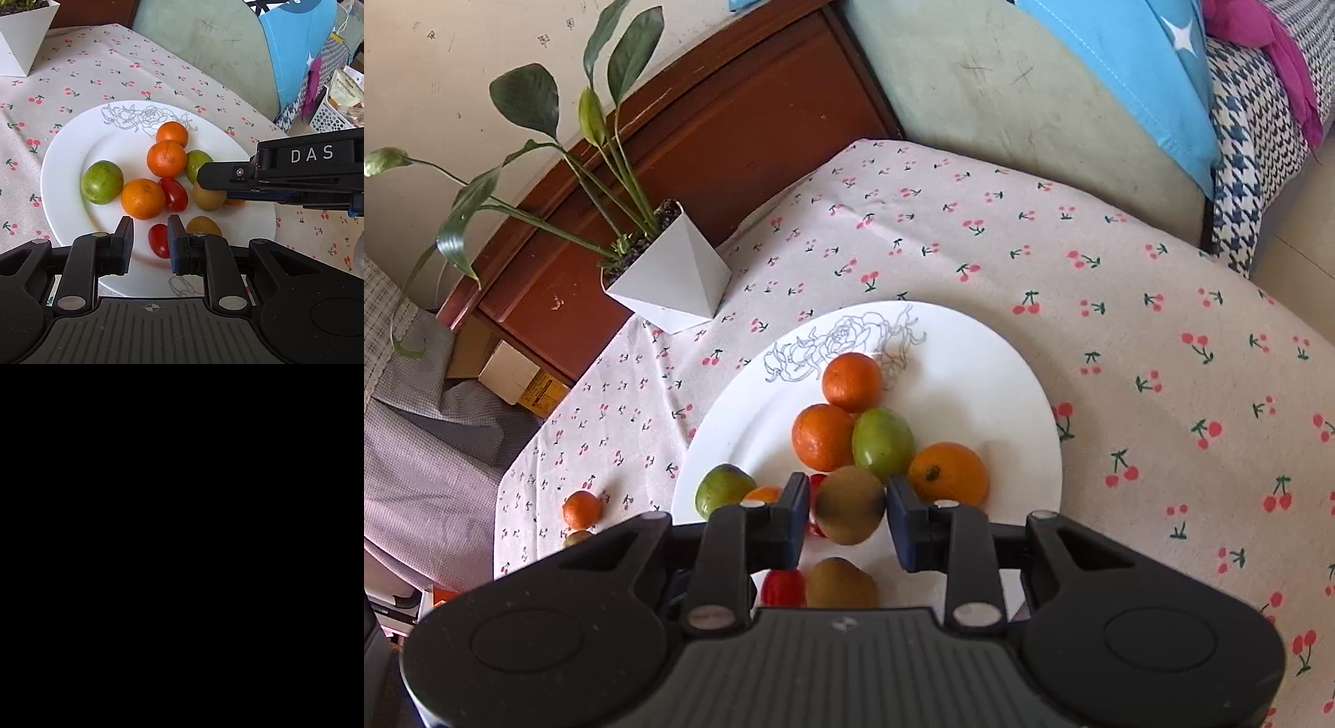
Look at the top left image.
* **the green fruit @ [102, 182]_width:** 3 cm
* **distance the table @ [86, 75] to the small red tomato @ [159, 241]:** 23 cm
